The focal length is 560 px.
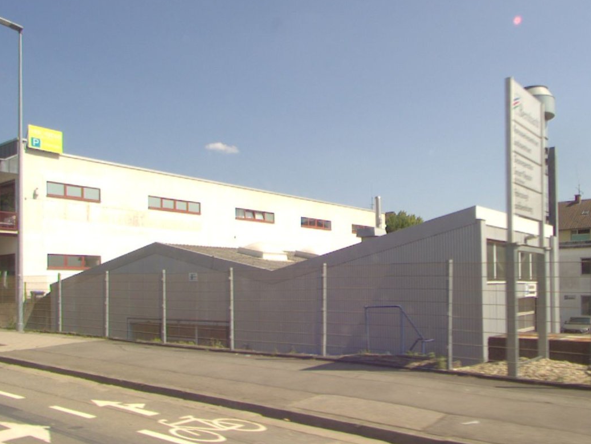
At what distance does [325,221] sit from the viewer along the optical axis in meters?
52.2

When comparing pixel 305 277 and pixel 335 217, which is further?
pixel 335 217

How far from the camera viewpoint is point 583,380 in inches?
328

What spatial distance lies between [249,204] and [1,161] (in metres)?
18.3

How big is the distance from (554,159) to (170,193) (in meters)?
26.8

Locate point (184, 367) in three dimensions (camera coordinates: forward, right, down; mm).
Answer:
(9734, -1926, 2458)

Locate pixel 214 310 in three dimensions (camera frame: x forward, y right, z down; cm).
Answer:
(1957, -281, 297)

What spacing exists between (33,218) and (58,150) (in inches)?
161

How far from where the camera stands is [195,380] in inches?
342

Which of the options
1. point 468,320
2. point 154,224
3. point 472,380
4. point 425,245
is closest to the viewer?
point 472,380

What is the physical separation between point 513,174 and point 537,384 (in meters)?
3.08

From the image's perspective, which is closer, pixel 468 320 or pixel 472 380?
pixel 472 380

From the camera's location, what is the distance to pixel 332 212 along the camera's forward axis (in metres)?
53.0

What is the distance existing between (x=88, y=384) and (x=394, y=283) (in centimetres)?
839

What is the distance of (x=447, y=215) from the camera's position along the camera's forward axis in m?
14.0

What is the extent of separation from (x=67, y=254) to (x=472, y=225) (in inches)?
1045

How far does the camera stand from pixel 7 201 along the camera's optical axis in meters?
36.3

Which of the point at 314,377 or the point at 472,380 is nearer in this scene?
the point at 472,380

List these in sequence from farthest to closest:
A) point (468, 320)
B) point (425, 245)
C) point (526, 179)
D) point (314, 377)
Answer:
point (425, 245) > point (468, 320) > point (526, 179) > point (314, 377)

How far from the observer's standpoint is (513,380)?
7640 millimetres

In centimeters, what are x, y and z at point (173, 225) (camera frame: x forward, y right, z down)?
(3918, -835, 27)

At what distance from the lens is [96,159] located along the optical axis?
3534 centimetres

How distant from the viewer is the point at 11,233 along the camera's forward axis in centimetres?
3141
